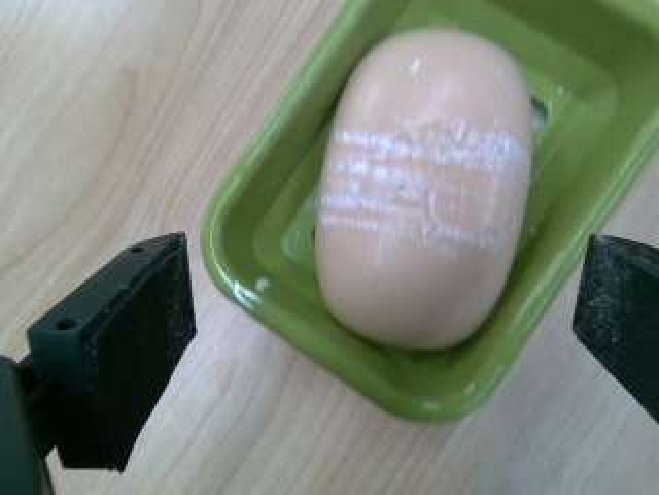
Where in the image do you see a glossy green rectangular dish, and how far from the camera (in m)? (252, 196), 0.133 metres
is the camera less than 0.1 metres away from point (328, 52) no
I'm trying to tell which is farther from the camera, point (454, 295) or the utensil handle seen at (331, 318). no utensil handle visible
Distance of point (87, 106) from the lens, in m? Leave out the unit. 0.172
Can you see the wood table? yes
